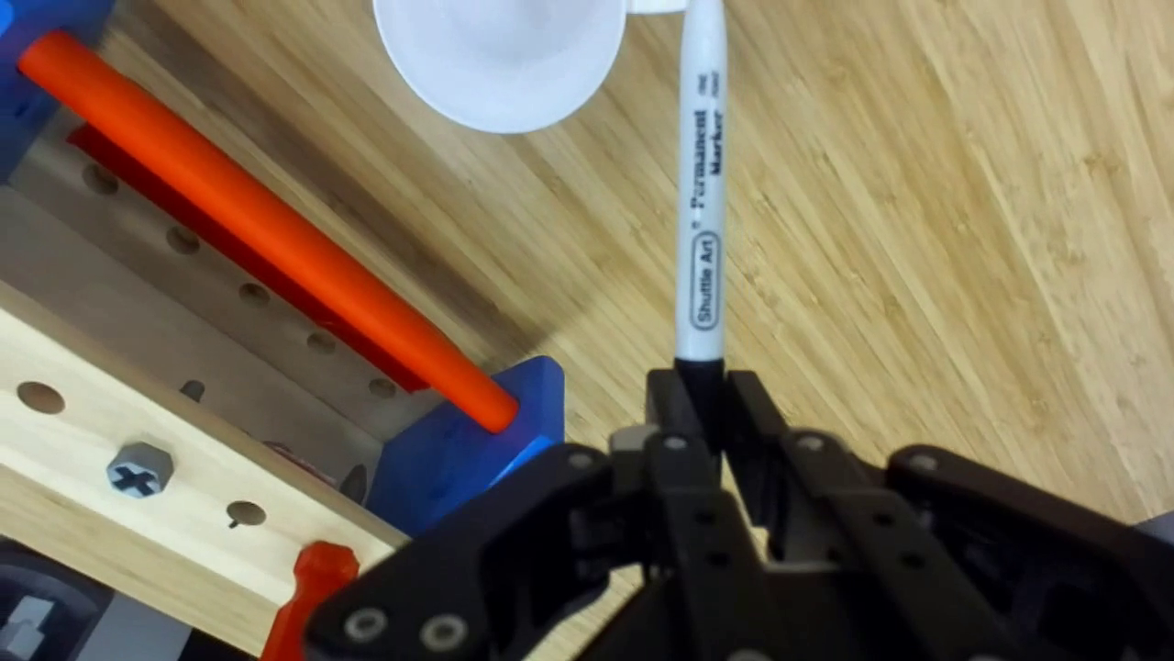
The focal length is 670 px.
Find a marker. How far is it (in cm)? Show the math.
Position in the image: (702, 202)
Edge pixels: (677, 214), (724, 215)
Size in pixels = sqrt((724 - 677)^2 + (215 - 214)^2) = 47 px
Physical size ≈ 1.1 cm
Depth = focal length * physical size / size in pixels = 670 * 1.1 / 47 = 15.7 cm
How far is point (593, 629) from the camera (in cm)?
53.4
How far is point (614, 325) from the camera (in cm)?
36.1
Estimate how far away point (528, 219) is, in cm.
32.2
